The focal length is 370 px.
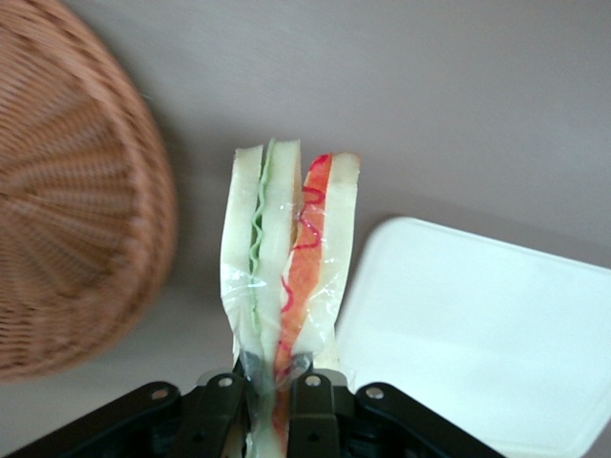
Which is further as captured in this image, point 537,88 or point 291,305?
point 537,88

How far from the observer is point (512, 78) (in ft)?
0.980

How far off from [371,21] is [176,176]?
18.9cm

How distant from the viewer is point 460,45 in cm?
28.5

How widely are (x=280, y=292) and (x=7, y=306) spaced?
30.0 cm

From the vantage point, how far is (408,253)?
13.47 inches

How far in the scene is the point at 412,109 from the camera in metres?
0.298

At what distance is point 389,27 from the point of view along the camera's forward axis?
0.275 m

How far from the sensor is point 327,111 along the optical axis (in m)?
0.290

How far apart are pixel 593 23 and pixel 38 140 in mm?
429

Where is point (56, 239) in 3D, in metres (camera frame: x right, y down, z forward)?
(-0.197, 0.005, 0.289)

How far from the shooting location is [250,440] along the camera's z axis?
121mm

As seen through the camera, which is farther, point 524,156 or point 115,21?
point 524,156

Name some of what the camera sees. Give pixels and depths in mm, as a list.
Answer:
- sandwich (287, 258): 124 mm
- tray (488, 335): 390 mm
- basket (67, 211): 282 mm

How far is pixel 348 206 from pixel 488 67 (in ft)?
0.804

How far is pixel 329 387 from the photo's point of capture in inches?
4.50

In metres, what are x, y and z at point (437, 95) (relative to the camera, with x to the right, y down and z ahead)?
(0.104, -0.111, 0.297)

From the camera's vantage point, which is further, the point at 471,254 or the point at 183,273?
the point at 471,254
